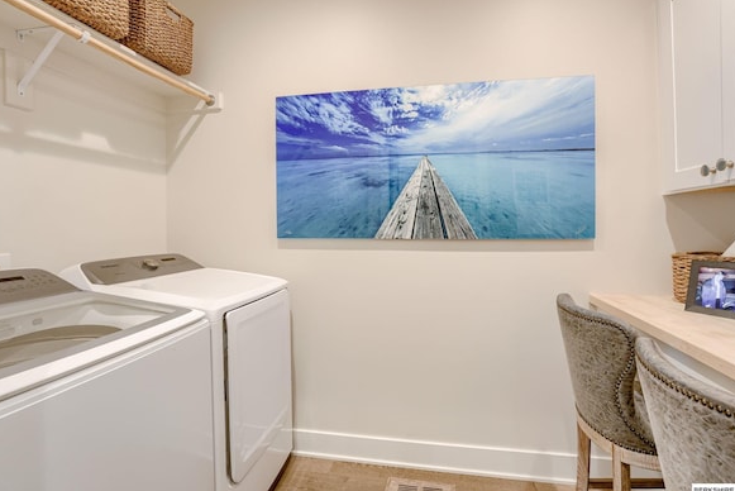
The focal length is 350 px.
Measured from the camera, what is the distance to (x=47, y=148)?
1.49m

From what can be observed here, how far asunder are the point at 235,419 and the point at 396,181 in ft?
4.07

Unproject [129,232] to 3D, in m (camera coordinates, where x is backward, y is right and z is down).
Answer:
(-1.87, -1.23, -0.07)

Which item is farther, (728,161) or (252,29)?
(252,29)

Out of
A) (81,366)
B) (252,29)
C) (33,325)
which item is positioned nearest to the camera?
(81,366)

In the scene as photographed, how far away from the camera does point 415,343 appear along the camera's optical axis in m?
1.83

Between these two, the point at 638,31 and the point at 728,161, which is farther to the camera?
the point at 638,31

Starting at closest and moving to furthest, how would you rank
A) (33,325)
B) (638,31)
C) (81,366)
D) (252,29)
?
(81,366) → (33,325) → (638,31) → (252,29)

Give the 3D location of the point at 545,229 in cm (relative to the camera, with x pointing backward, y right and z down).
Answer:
(-166, 86, -8)

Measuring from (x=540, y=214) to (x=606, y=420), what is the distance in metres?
0.90

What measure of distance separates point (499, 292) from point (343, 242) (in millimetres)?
832

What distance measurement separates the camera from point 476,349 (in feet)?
5.82

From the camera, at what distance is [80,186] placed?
1.62 m

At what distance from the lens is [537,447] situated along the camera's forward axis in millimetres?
1736

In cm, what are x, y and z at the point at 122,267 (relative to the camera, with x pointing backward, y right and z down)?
(-157, -106, 9)

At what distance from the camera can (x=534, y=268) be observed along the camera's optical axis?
5.60 ft

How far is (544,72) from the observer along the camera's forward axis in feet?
5.44

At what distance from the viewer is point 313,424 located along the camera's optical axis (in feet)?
6.43

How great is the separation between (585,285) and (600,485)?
0.81 meters

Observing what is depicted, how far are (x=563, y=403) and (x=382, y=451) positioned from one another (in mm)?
939

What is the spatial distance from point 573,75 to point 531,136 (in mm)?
347

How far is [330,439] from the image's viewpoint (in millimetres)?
1928
